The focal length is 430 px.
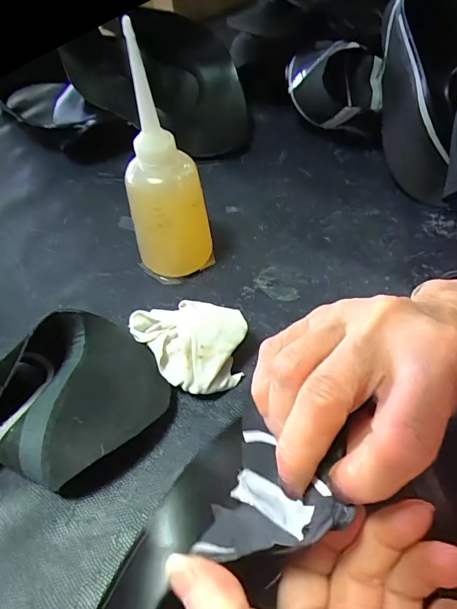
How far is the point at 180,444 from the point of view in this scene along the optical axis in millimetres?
287

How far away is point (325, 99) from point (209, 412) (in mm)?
338

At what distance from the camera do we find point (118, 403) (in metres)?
0.28

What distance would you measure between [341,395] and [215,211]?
301 millimetres

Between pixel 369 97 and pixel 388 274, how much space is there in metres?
0.22

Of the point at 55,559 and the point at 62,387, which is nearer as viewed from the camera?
the point at 55,559

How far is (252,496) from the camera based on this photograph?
20.9 cm

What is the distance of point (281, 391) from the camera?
16.5cm

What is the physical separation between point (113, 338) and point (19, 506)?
0.400ft

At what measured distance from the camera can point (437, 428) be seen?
5.22 inches

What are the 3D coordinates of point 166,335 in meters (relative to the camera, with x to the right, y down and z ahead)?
(-0.044, 0.022, 0.304)

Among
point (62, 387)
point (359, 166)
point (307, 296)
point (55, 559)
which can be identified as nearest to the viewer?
point (55, 559)

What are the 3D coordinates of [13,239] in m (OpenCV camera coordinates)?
(-0.204, -0.062, 0.405)

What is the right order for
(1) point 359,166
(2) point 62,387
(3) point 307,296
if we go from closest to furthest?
(2) point 62,387 < (3) point 307,296 < (1) point 359,166

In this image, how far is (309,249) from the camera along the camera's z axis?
38.7 centimetres

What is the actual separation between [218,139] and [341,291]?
0.740ft

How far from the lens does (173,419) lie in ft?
0.98

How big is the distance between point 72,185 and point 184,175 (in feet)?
0.65

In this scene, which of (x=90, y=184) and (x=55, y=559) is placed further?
(x=90, y=184)

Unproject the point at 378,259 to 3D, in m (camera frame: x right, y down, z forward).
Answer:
(0.131, -0.040, 0.374)

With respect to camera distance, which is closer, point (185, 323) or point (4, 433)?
point (4, 433)

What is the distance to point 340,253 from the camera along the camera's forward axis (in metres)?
0.38

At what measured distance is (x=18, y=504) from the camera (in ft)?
0.88
